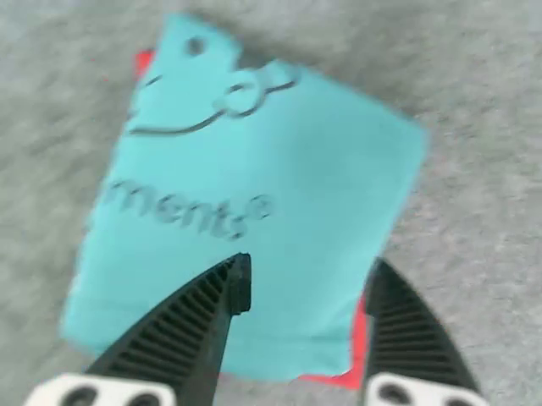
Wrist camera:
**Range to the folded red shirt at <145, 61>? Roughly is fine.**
19cm

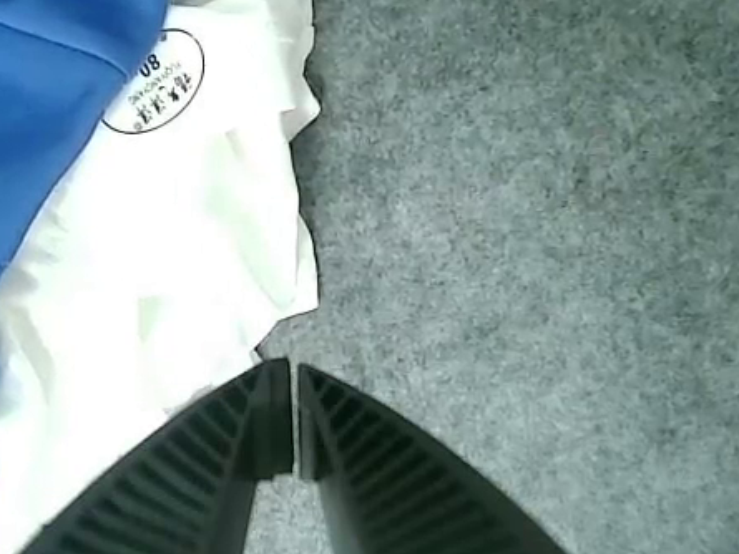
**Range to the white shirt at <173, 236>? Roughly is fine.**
19cm

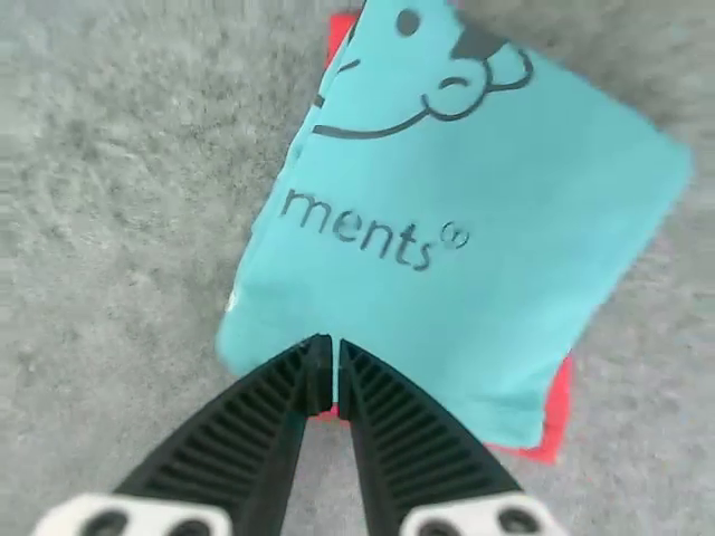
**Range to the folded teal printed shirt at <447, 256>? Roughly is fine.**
21cm

